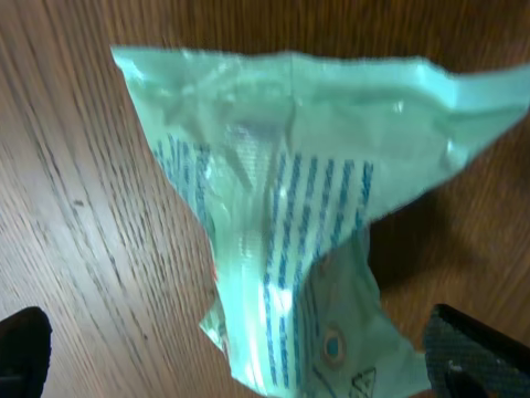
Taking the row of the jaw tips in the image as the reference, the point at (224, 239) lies above it.
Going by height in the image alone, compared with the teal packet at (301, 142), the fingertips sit lower.
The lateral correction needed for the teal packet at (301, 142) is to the right.
